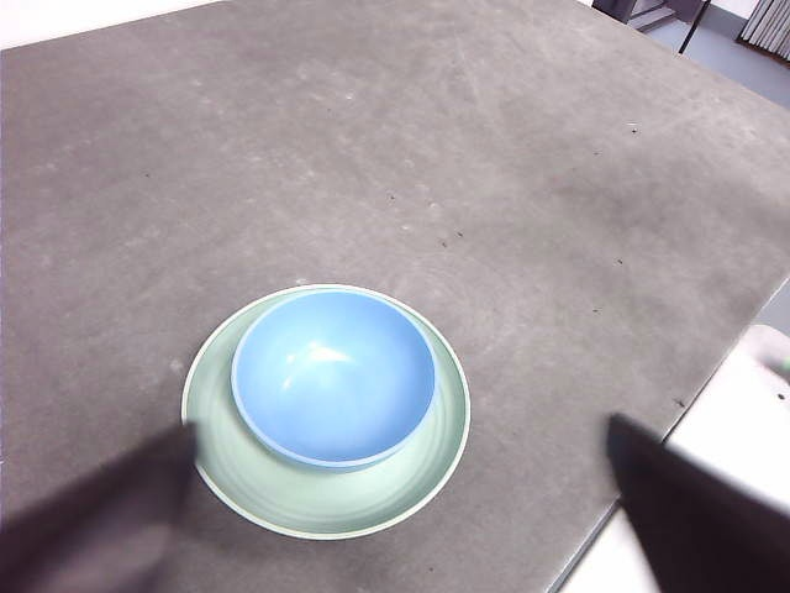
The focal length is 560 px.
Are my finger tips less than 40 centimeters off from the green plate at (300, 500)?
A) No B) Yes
B
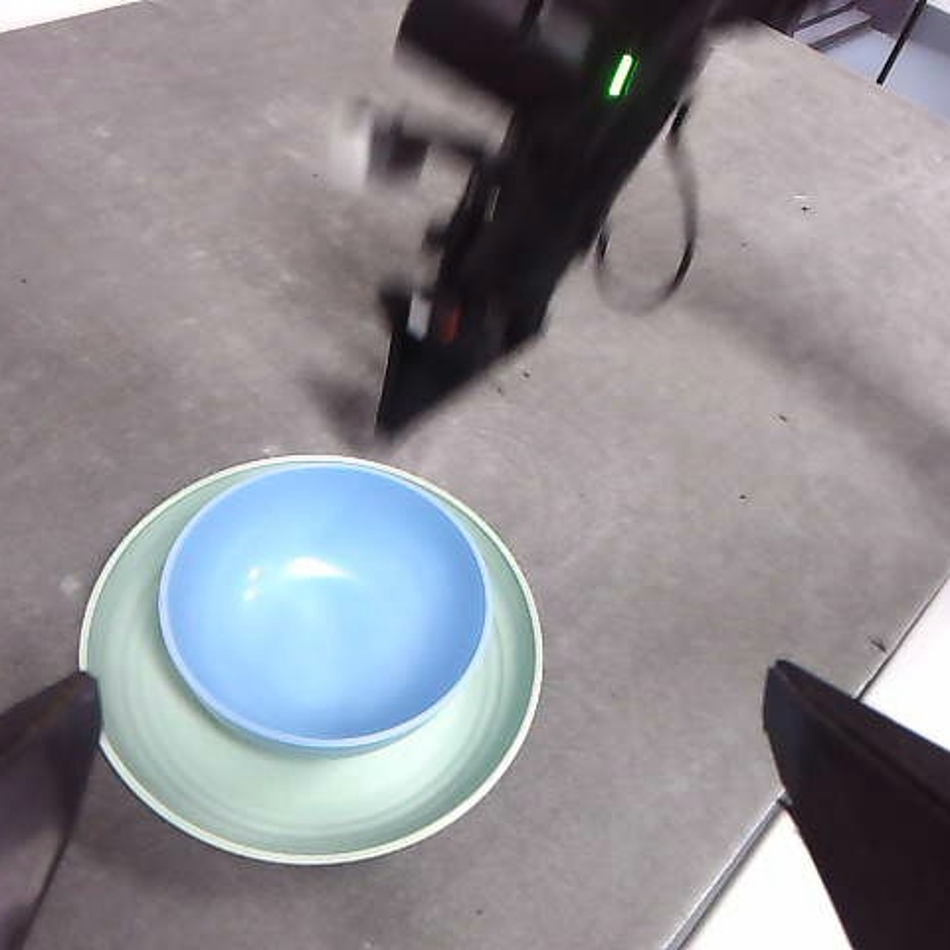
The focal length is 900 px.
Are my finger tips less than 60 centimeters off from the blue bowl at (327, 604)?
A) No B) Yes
B
